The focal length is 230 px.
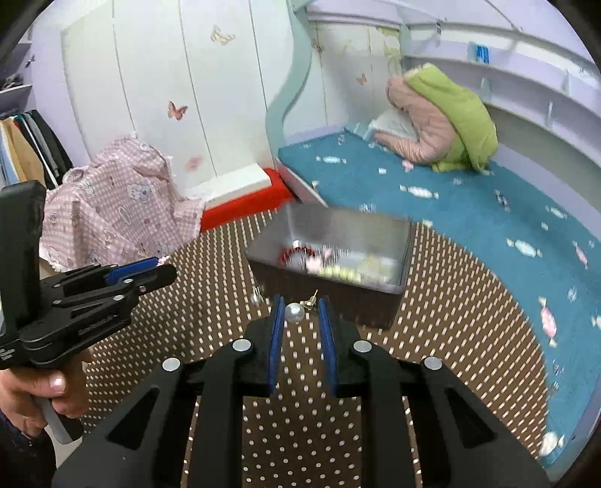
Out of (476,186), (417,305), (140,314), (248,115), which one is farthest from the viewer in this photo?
(248,115)

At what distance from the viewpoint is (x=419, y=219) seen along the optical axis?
737 mm

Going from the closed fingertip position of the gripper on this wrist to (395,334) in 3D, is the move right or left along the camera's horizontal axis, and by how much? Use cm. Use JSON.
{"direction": "right", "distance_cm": 9.1}

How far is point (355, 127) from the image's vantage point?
4.664 feet

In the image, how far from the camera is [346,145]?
1318 millimetres

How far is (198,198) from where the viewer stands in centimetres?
114.2

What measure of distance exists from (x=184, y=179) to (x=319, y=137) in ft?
3.034

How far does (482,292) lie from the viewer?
20.3 cm

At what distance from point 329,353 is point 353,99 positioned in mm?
1703

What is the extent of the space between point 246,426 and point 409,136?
1308 mm

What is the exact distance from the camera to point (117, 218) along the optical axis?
654 millimetres

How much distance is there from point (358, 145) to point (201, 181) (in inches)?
39.57

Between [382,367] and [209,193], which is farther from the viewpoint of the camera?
[209,193]

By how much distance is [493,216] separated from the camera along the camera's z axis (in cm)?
68.0

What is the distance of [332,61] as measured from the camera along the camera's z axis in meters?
1.146

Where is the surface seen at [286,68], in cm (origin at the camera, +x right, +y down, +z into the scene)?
(-8.3, -106.0, 109.6)

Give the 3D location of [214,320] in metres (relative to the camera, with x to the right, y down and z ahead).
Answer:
(-0.096, 0.085, 0.239)

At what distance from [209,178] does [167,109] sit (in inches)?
20.73

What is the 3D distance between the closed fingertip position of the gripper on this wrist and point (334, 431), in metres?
0.117

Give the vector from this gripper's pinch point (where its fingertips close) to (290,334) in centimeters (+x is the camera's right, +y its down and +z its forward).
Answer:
(-1.0, 5.2, 8.8)

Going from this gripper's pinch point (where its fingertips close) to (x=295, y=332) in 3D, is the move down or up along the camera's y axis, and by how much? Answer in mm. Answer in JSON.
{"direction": "down", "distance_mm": 50}

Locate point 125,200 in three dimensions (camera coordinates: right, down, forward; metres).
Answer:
(-0.713, -0.180, 0.737)

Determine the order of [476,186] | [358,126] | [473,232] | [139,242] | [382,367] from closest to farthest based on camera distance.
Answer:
[382,367]
[473,232]
[139,242]
[476,186]
[358,126]

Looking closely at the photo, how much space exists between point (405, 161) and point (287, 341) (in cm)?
117.8

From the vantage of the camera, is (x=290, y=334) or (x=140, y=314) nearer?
(x=290, y=334)

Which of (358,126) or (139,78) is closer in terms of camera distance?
(139,78)

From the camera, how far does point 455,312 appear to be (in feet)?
0.647
